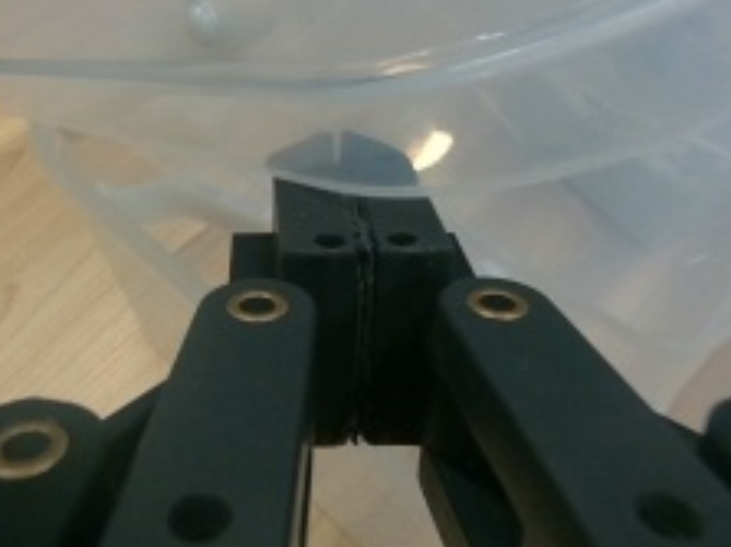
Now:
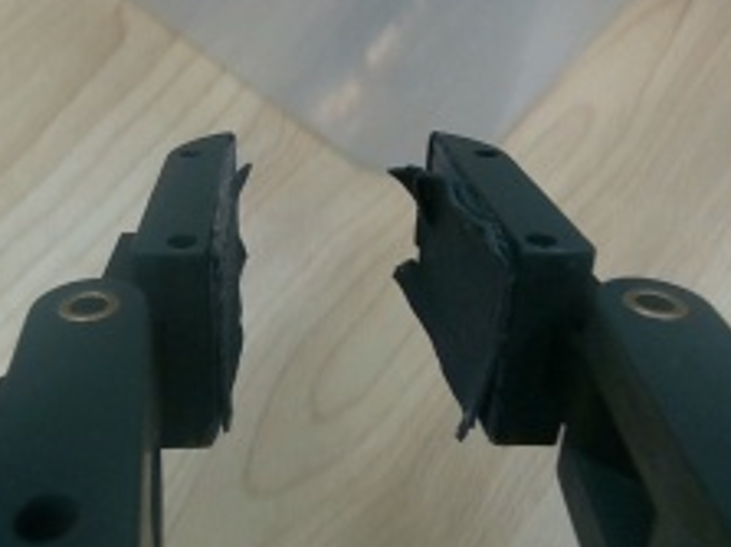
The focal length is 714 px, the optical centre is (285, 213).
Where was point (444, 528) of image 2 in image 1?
out of view
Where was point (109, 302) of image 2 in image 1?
on the gripper
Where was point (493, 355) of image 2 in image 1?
on the gripper
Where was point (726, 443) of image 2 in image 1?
on the gripper
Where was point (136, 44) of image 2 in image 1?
hidden
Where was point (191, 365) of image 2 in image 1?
on the gripper
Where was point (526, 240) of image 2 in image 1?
on the gripper
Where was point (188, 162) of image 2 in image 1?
on the gripper
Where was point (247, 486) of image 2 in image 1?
out of view
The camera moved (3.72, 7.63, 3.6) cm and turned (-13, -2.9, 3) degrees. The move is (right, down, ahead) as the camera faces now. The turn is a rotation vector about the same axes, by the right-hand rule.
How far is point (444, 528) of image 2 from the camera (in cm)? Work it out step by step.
Same point in image 1: out of view, so can't triangulate
Estimated depth: about 14.7 cm
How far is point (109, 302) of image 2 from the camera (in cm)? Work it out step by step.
Same point in image 1: it moves with the camera, so can't triangulate
Estimated depth: about 7.7 cm
